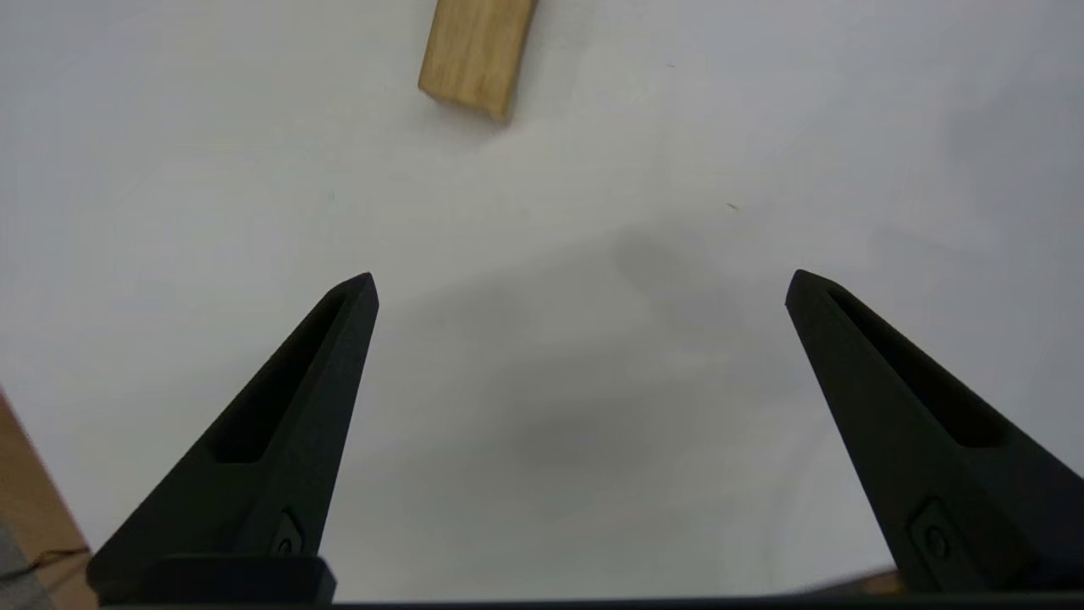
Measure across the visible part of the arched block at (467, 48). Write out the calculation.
Physical size ≈ 2.9 cm
Endpoints: (428, 39), (520, 61)
Size in pixels = √((520 - 428)² + (61 - 39)²) = 95 px
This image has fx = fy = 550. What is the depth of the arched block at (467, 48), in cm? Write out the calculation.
Depth = focal length · physical size / size in pixels = 550 · 2.9 / 95 = 16.8 cm
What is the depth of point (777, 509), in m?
0.23
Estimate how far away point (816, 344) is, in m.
0.11
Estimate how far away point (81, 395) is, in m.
0.22
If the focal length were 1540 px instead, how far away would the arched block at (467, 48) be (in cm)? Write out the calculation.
Depth = focal length · physical size / size in pixels = 1540 · 2.9 / 95 = 47.0 cm
